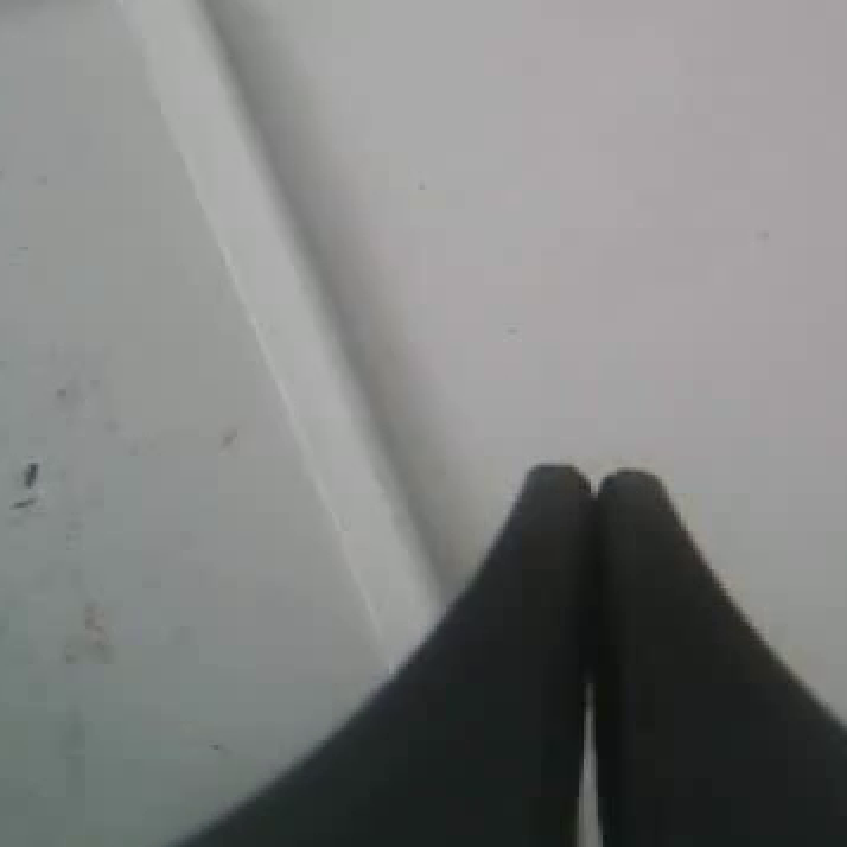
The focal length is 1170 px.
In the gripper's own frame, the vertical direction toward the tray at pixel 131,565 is down.
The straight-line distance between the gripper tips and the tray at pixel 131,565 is 20 centimetres.
